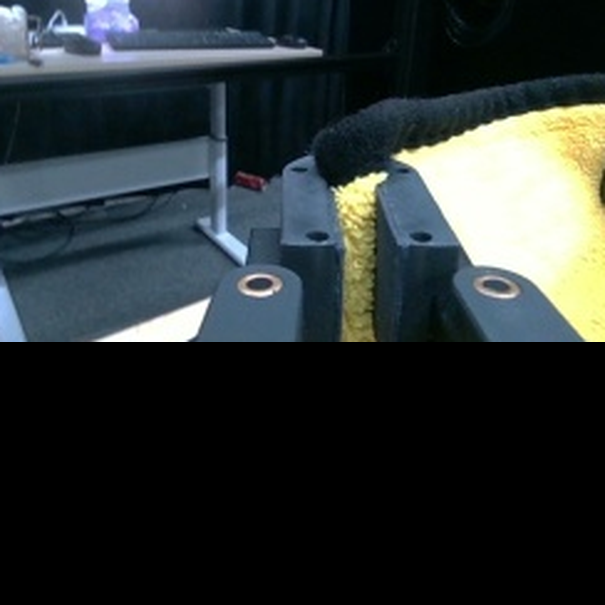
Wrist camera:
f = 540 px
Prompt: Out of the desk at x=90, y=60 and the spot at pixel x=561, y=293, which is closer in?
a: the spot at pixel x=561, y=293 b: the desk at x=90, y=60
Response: a: the spot at pixel x=561, y=293

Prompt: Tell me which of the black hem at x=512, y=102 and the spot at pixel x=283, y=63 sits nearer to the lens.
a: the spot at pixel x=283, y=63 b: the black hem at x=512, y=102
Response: b: the black hem at x=512, y=102

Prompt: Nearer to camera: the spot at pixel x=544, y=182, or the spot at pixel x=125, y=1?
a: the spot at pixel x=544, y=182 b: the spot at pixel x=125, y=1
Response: a: the spot at pixel x=544, y=182

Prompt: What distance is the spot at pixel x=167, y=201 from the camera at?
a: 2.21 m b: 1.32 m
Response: a: 2.21 m

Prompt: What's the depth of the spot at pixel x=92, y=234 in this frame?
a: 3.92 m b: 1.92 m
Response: b: 1.92 m

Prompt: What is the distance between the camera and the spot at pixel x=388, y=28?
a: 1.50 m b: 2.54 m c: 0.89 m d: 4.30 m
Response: a: 1.50 m

